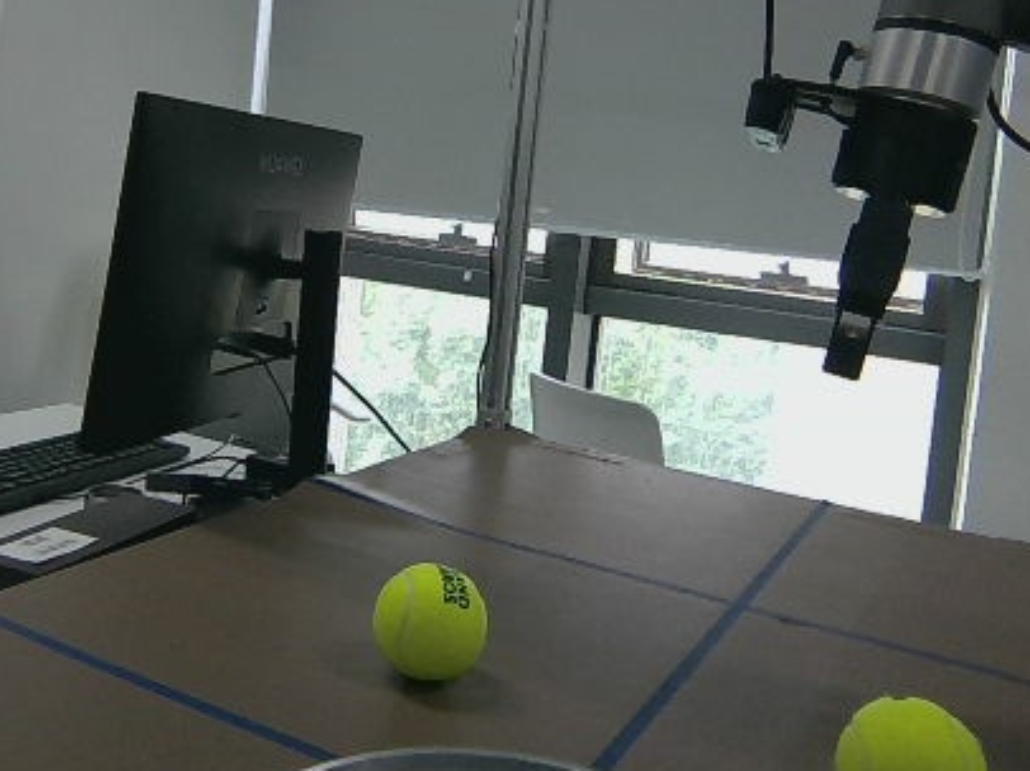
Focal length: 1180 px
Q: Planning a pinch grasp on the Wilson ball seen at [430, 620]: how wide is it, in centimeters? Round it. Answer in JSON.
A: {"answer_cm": 7}
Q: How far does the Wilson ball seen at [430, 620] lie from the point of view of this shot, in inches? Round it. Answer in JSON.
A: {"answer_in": 27}
